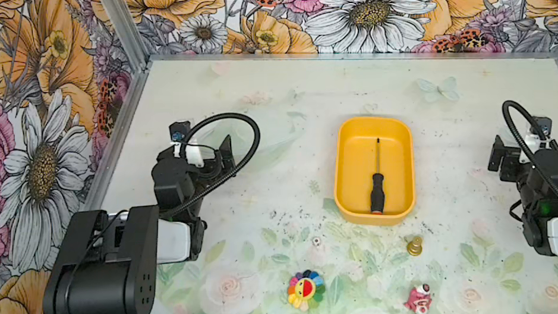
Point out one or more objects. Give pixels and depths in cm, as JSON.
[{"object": "pink strawberry bear toy", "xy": [419, 300], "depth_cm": 79.4}, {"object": "rainbow flower toy", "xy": [306, 289], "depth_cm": 83.5}]
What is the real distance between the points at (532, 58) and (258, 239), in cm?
87.8
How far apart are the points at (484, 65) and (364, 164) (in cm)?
47.7
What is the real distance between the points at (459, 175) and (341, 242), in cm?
30.7
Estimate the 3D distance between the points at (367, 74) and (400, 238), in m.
0.473
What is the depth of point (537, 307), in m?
0.831
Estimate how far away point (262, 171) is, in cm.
102.1
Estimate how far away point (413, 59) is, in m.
1.265
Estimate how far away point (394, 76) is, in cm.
122.2
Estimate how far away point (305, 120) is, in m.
1.110
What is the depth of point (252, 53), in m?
1.284
